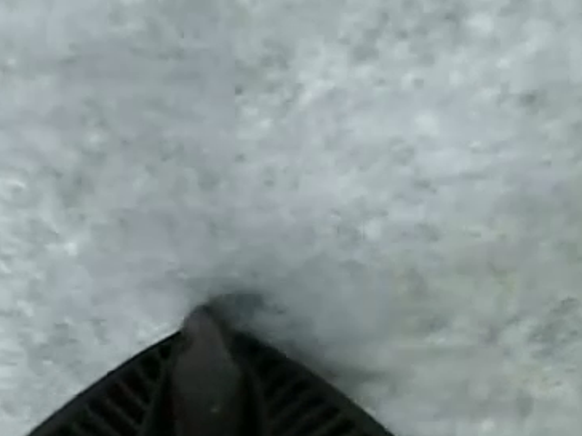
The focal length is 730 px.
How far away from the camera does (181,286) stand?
115 millimetres

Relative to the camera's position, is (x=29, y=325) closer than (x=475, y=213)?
No

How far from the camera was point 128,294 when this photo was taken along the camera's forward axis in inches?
4.60

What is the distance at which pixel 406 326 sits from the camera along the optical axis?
0.12 metres

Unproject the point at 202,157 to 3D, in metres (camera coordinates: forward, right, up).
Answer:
(0.099, -0.012, 0.008)

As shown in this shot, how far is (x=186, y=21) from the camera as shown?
87 mm

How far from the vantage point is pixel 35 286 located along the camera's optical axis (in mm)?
117

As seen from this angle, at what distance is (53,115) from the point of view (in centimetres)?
9.6

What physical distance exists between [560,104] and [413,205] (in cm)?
2.2

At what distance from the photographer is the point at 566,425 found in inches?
5.18

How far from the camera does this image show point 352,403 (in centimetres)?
10.6

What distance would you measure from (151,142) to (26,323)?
0.05 m

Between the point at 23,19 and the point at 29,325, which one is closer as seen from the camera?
the point at 23,19

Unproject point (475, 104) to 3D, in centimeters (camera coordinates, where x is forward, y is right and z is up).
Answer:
(9.2, 2.3, 1.4)

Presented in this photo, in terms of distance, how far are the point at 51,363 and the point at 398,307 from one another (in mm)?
63

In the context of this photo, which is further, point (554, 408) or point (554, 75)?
point (554, 408)

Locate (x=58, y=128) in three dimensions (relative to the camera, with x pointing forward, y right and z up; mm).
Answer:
(97, -32, 12)

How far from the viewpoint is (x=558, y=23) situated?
0.09m

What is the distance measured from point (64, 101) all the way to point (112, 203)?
17 mm

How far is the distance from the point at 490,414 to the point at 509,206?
0.154 ft

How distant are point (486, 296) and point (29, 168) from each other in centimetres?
7.0
